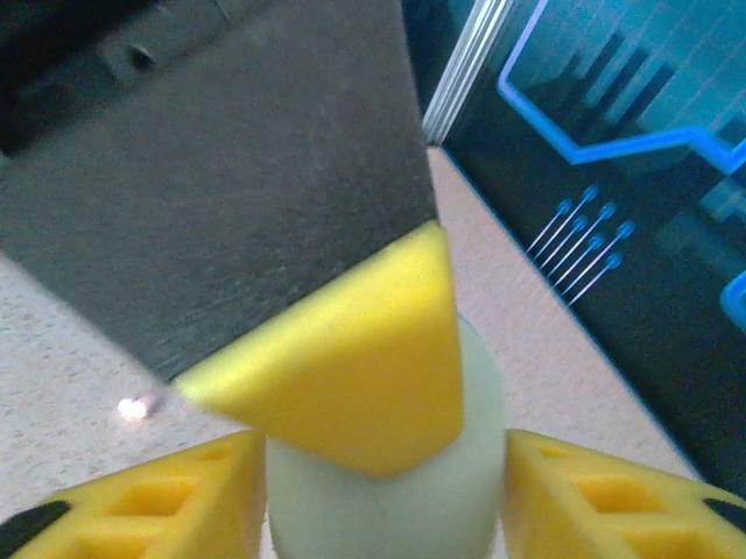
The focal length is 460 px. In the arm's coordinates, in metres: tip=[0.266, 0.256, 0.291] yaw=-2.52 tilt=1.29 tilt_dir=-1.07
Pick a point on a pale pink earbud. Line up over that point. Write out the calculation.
Pale pink earbud: pixel (134, 407)
Spot straight below the gripper: (381, 453)
Error right in the image ≈ -0.096 m
Error up in the image ≈ 0.143 m
Image right, in the arm's axes = (cos(yaw), sin(yaw)) = (cos(-2.52), sin(-2.52)) = (-0.813, -0.582)
Image up, in the arm's axes = (-sin(yaw), cos(yaw)) = (0.582, -0.813)
Move = error right × image right + error up × image up = -0.096 × (-0.813, -0.582) + 0.143 × (0.582, -0.813) = (0.161, -0.060) m
Goal = tip + move = (0.266, 0.256) + (0.161, -0.060) = (0.427, 0.196) m
Distance to move = √(0.161² + (-0.060)²) = 0.172 m
Lined up before the move (within 0.02 m)? 0.172 ≥ 0.02, so no
